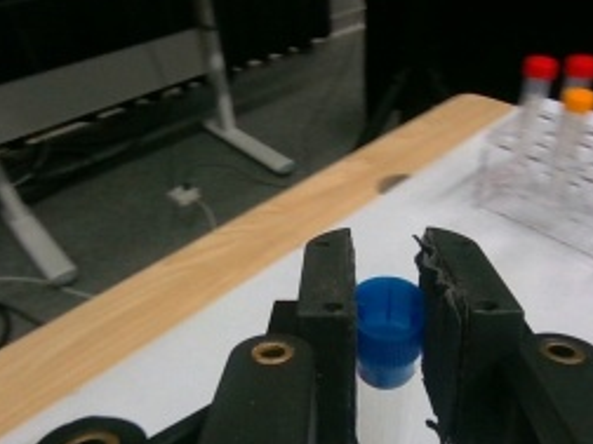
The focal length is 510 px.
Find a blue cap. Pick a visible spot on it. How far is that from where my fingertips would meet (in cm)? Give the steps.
Where the fingertips would meet: at (382, 290), depth ≈ 11.4 cm
Blue cap: at (387, 330), depth ≈ 9.1 cm
Ahead = object depth - fingertip depth = 9.1 - 11.4 = -2.3 cm
Right of the fingertips ≈ -0.1 cm
Down from the fingertips ≈ 0.6 cm
Straight-line distance = √(ahead² + right² + down²) = √((-2.3)² + (-0.1)² + 0.6²) = 2.4 cm
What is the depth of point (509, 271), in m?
0.402
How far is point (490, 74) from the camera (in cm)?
139.4
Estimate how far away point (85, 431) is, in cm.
6.1
